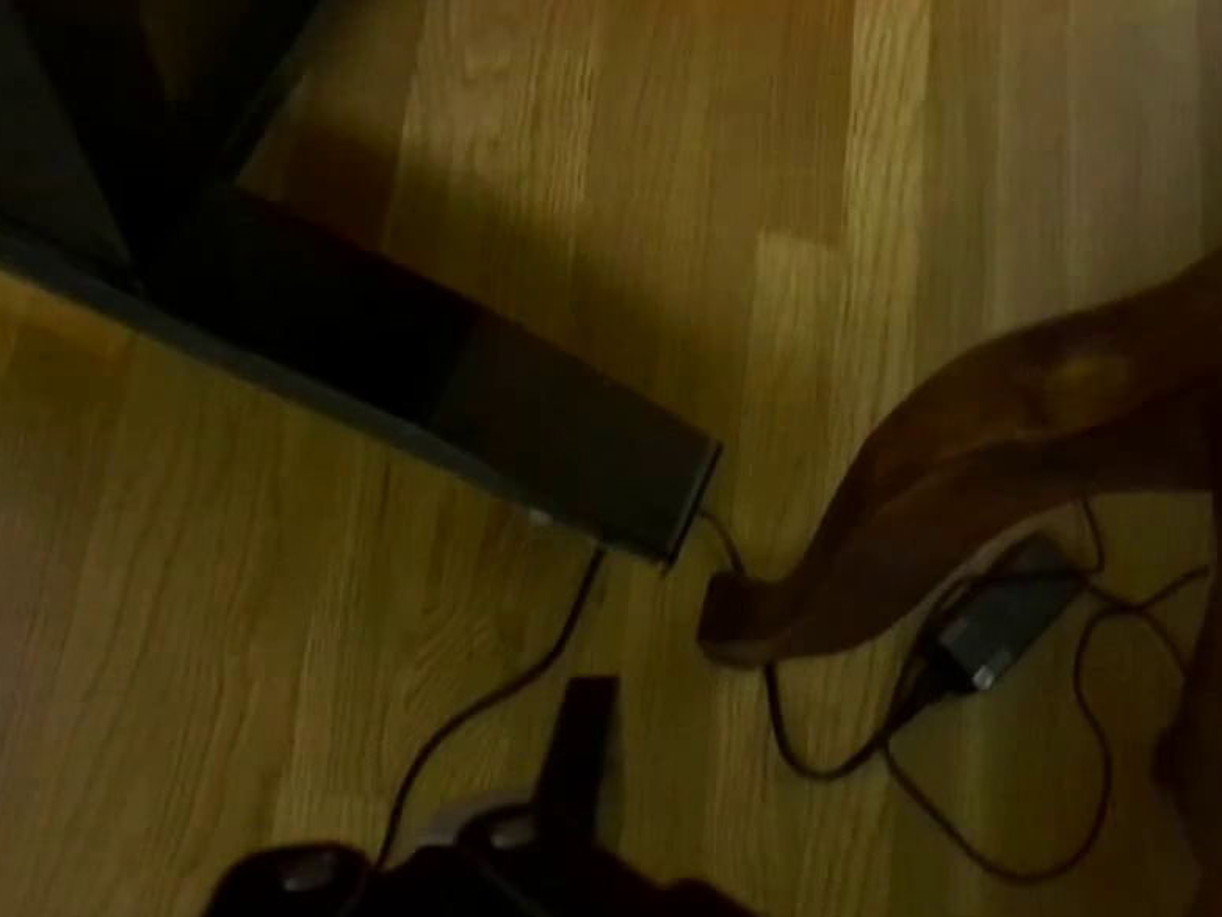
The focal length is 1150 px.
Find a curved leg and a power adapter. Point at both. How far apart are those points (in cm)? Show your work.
Curved leg: pixel (1053, 417), depth: about 29.8 cm
Power adapter: pixel (984, 632), depth: about 70.9 cm
Difference in the image plane: about 10.8 cm
Depth difference = 70.9 - 29.8 = 41.1 cm
Distance = sqrt(difference in the image plane^2 + depth difference^2) = sqrt(10.8^2 + 41.1^2) = 42.5 cm
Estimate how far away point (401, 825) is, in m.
0.625
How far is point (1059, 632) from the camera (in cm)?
74.2
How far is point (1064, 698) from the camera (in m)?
0.733
